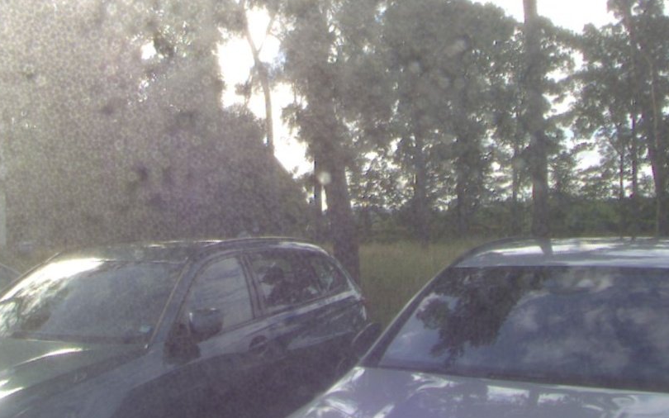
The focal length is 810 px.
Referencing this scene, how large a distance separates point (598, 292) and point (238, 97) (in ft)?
22.0

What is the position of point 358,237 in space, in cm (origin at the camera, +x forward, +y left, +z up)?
(1449, -39, -49)

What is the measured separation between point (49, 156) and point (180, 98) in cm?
454

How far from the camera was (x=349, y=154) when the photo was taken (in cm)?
1189

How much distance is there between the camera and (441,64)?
459 inches

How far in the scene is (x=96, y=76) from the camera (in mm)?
8793

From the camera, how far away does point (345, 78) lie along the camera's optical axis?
10243 mm

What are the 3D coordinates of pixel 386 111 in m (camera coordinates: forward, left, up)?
(13.51, -0.82, 1.54)

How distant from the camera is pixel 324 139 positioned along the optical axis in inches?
465

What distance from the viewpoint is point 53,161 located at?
24.1m

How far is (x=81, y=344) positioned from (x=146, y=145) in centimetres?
2256

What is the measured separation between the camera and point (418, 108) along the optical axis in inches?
1960

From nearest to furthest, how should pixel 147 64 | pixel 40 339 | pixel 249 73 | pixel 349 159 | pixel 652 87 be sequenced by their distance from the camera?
pixel 40 339 → pixel 147 64 → pixel 249 73 → pixel 349 159 → pixel 652 87

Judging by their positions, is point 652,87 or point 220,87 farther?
point 652,87

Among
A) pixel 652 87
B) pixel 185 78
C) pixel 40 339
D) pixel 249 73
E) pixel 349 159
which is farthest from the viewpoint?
pixel 652 87

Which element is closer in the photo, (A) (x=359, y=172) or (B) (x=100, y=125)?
(A) (x=359, y=172)

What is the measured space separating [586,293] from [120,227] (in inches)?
864

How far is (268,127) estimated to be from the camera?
965 cm

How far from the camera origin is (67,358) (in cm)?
372

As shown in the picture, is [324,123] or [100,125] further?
[100,125]

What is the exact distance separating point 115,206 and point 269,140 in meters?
15.3

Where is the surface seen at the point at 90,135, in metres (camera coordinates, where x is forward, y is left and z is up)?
(24.32, 7.50, 2.15)

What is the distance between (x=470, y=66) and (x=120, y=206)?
14780 millimetres
